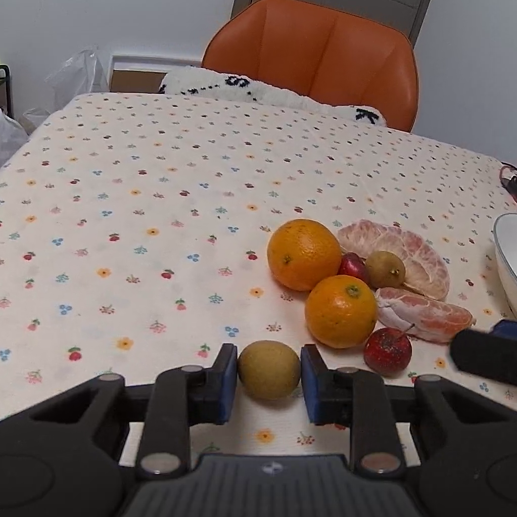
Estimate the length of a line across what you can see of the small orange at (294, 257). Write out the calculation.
Physical size ~ 4.1 cm
Endpoints: (271, 272), (333, 234)
Size in pixels = sqrt((333 - 271)**2 + (272 - 234)**2) = 73 px
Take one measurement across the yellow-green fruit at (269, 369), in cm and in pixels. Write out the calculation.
Physical size ~ 2.5 cm
Endpoints: (269, 340), (269, 400)
Size in pixels = 400 - 340 = 60 px
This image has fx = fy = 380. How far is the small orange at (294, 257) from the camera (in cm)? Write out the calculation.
Distance = focal length * physical size / size in pixels = 380 * 4.1 / 73 = 21.3 cm
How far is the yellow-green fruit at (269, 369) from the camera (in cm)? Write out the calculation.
Distance = focal length * physical size / size in pixels = 380 * 2.5 / 60 = 15.8 cm
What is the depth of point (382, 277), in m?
0.231
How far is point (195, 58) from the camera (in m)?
1.464
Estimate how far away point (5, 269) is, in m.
0.182
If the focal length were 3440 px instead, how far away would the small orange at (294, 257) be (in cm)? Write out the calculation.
Distance = focal length * physical size / size in pixels = 3440 * 4.1 / 73 = 193.2 cm
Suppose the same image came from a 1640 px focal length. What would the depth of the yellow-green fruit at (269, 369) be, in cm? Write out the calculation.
Distance = focal length * physical size / size in pixels = 1640 * 2.5 / 60 = 68.3 cm
